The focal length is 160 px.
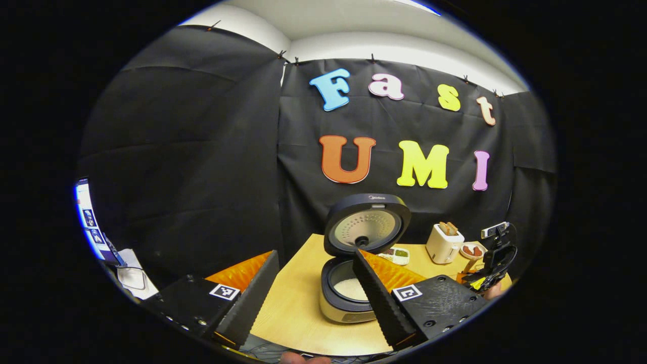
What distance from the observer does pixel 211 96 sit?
0.458 m

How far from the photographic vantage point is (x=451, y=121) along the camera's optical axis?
0.713m

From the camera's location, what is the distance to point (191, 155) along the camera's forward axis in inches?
17.94

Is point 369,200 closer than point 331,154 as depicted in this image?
Yes

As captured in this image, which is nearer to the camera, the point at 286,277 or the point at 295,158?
the point at 286,277

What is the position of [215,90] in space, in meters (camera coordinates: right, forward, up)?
(-0.465, 0.463, 0.462)

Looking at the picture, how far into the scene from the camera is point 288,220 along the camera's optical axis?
3.253 ft

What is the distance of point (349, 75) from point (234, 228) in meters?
1.224

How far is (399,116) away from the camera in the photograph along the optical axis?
0.811m

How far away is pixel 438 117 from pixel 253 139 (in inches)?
43.49

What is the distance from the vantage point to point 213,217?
1.841ft

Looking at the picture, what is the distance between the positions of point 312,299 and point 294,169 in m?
0.764

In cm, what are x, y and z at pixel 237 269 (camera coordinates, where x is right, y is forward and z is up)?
(-6.5, 9.4, -7.4)

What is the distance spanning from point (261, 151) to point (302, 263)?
2.122ft

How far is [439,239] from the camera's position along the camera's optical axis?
0.553 m

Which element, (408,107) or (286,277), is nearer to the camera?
(286,277)

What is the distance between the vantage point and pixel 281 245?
3.206ft

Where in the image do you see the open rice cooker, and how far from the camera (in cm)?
(348,298), 27.3 cm
